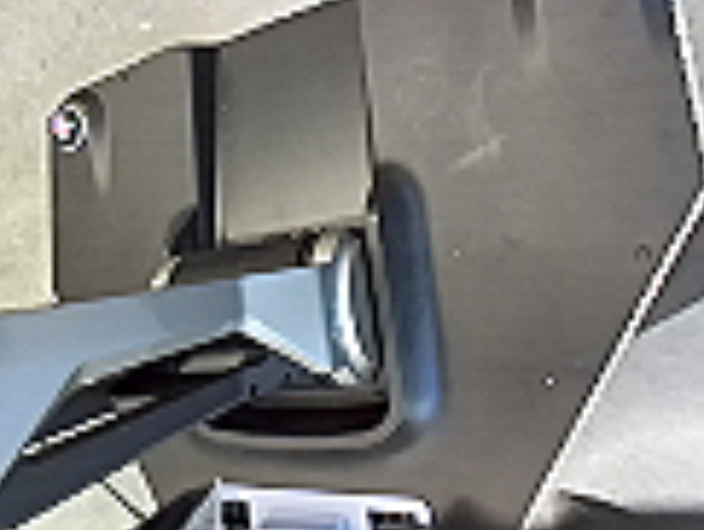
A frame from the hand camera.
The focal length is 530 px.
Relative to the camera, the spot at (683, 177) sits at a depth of 36.3 cm.
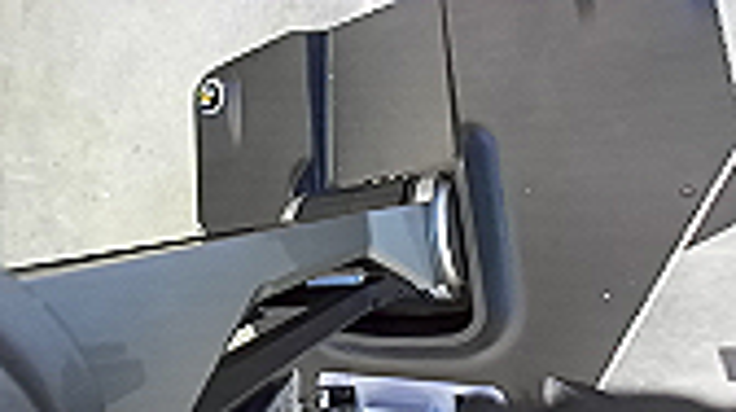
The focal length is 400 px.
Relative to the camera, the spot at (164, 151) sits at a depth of 105.6 cm.
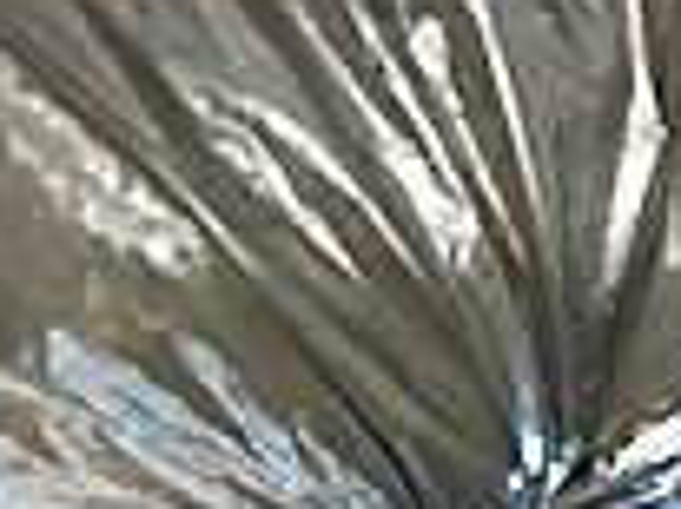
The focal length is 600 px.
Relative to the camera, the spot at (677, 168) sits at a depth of 12.2 cm.
